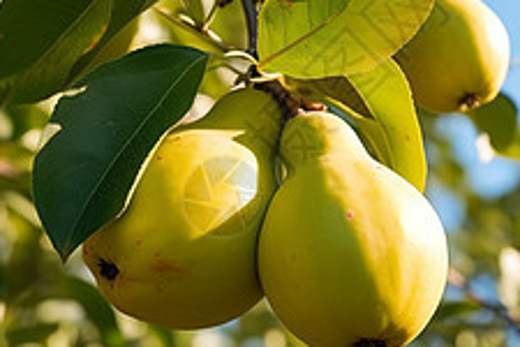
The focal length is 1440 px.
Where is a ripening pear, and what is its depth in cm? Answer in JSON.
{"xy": [347, 244], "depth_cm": 53.6}
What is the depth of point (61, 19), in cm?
60.1
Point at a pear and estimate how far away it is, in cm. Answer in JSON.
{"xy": [195, 220], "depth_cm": 54.1}
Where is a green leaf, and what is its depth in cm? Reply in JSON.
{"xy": [109, 137], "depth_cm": 53.5}
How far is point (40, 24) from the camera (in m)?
0.60
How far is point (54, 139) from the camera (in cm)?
52.9
